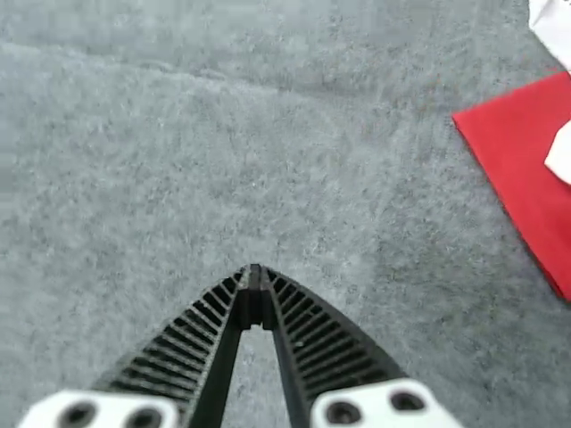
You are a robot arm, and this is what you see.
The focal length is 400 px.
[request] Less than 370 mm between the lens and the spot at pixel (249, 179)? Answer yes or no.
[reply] Yes.
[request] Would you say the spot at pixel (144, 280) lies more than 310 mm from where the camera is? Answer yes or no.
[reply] No.
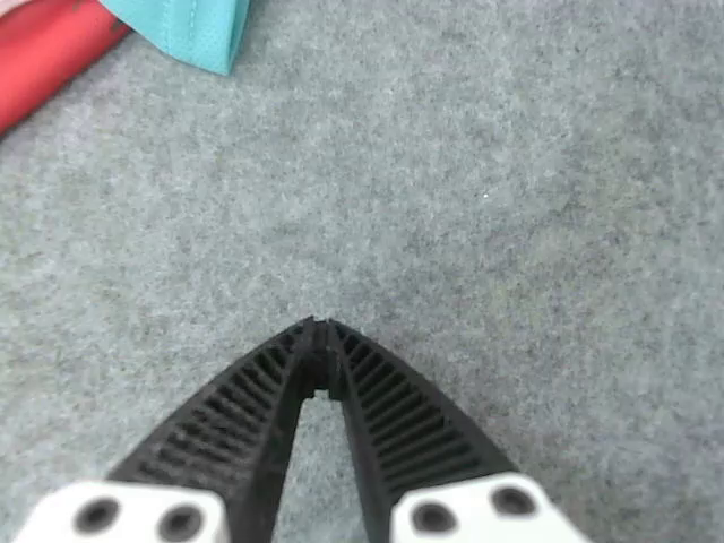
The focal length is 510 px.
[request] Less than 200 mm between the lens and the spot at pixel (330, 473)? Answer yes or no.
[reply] Yes.
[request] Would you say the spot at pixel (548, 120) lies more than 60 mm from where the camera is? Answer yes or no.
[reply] Yes.
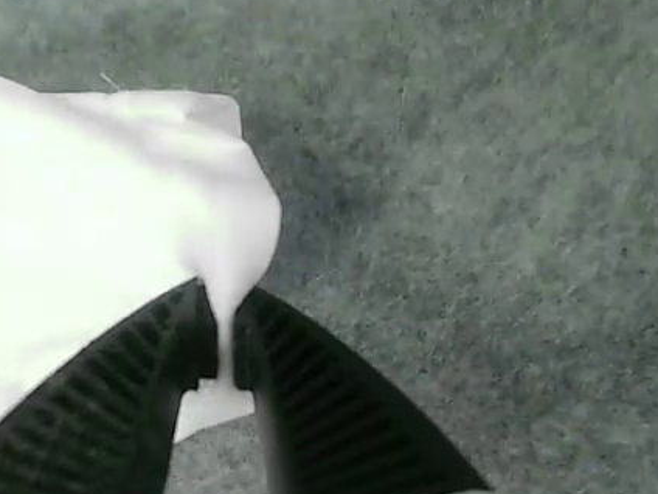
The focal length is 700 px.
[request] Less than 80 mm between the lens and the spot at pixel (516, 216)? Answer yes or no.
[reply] No.
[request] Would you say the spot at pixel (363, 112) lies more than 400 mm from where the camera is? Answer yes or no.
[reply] No.
